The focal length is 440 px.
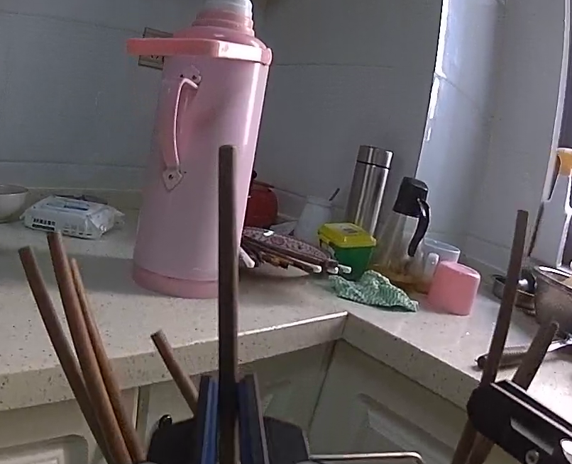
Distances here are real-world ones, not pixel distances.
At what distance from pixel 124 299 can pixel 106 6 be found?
67.9cm

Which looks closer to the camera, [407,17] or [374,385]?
[374,385]

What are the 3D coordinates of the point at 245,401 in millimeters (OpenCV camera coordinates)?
(-9, 42, 103)

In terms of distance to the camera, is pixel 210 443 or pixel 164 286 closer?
pixel 210 443

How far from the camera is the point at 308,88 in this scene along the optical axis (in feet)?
3.160

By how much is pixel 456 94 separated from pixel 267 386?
67.8 cm

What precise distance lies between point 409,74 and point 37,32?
0.727 metres

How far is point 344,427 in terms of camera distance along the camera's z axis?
598 mm

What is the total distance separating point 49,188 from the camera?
0.816m

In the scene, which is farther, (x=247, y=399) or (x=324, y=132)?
(x=324, y=132)

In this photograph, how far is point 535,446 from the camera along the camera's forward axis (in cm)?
11.7

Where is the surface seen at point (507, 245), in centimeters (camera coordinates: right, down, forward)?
(54.0, 1.9, 97.0)

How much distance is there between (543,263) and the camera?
90.5 centimetres

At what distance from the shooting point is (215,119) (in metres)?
0.471

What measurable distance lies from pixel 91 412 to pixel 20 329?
276 mm

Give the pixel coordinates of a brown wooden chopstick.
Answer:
(228, 269)

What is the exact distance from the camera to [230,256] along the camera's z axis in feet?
0.404

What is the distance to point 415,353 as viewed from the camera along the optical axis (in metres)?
0.501
